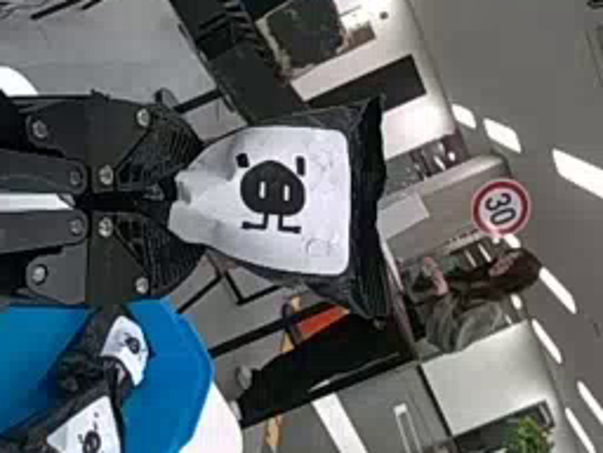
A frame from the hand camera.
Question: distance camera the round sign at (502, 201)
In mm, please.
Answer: 3882 mm

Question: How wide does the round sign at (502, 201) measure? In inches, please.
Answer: 17.2 in

